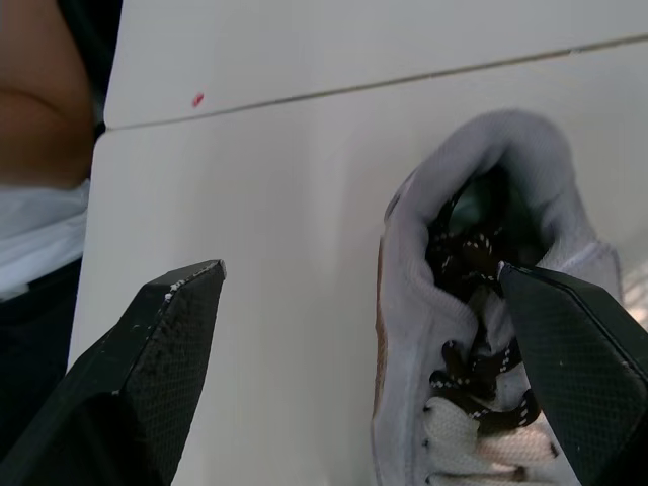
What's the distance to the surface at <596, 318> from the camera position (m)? 0.066 m
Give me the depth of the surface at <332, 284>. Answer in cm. 15.7 cm
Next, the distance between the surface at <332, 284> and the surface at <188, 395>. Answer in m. 0.090 m
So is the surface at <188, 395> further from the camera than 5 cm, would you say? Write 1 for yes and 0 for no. 1
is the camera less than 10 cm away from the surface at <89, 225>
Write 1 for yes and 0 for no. 0
